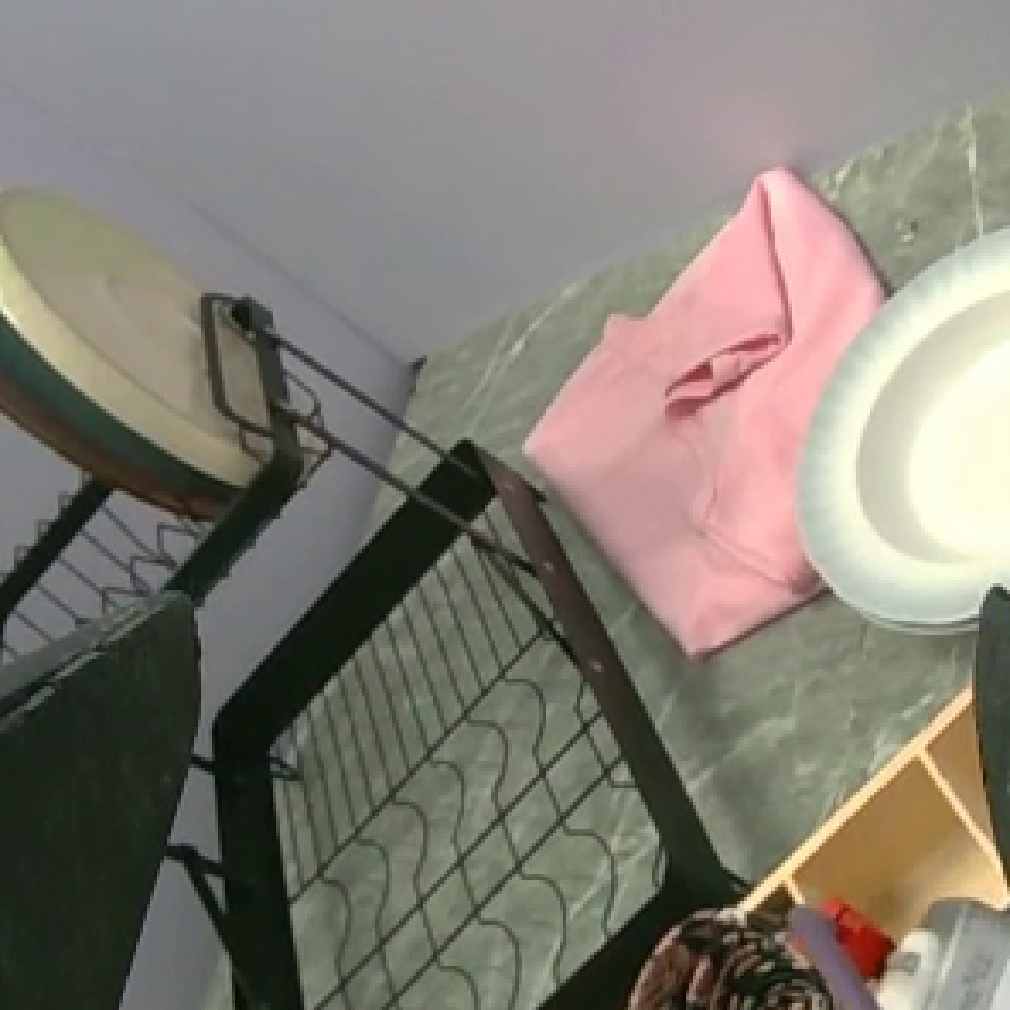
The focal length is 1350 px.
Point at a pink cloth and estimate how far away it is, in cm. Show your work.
Location: (673, 438)
Endpoints: (608, 556), (882, 295)
Span in the image = √((882 − 608)² + (556 − 295)²) = 378 px
Real span ≈ 22.5 cm
Distance from the camera = focal length × real span / span in the image = 1350 × 22.5 / 378 = 80.4 cm
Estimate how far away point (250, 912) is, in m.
0.798
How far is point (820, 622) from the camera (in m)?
0.679
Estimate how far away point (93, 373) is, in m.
0.584
